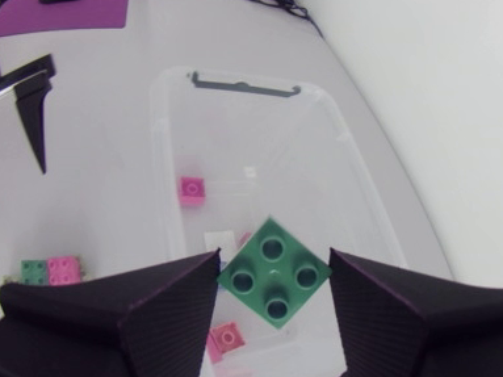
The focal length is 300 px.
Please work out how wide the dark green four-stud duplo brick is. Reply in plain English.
4 centimeters or so.
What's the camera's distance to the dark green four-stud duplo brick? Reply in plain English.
Around 12 centimeters.
